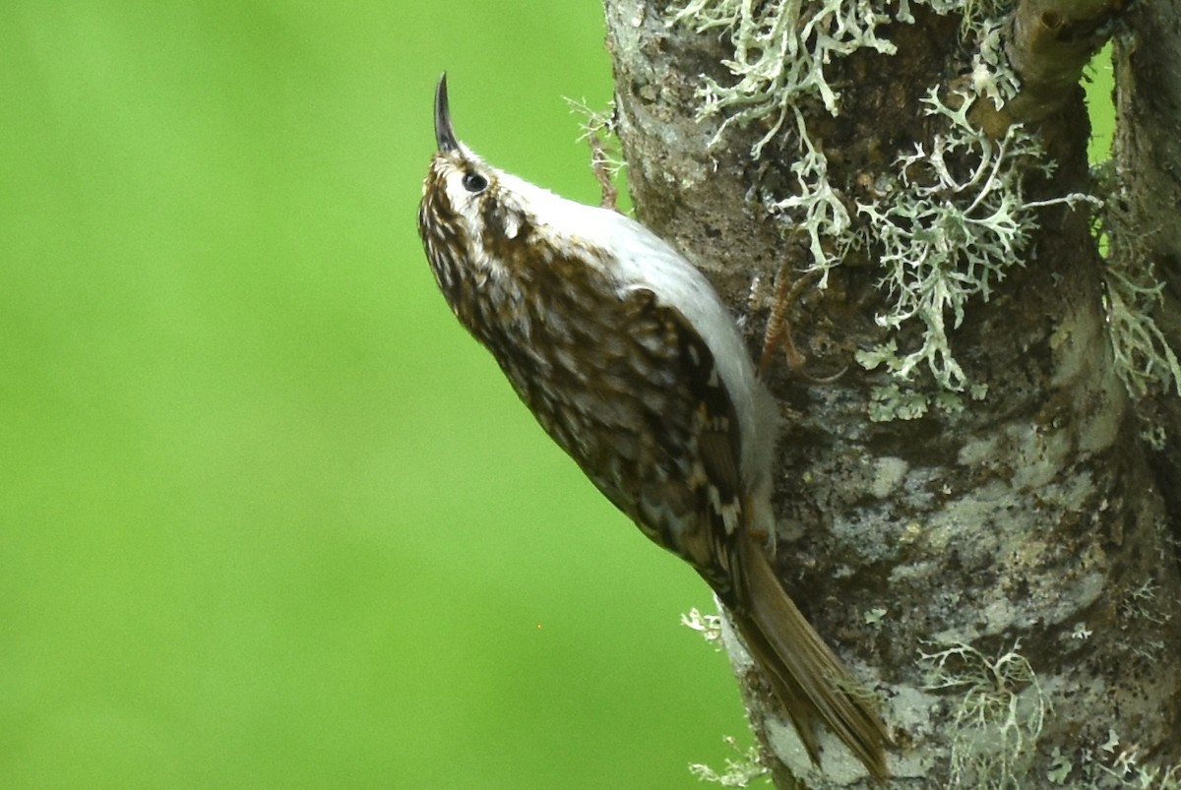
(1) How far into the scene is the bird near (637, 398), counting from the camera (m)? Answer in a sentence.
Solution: The z-distance from the camera to the bird near (637, 398) is 0.33 m.
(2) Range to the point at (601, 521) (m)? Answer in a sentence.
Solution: The point at (601, 521) lies at roughly 0.47 m from the camera.
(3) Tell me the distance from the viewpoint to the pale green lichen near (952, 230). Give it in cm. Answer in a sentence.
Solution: The z-distance from the camera to the pale green lichen near (952, 230) is 29 cm.
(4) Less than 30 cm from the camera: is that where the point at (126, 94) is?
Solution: no
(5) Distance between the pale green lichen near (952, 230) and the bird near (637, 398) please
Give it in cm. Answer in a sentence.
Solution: The pale green lichen near (952, 230) and the bird near (637, 398) sit about 7 cm from each other.
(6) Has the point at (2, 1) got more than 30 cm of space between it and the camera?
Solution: yes
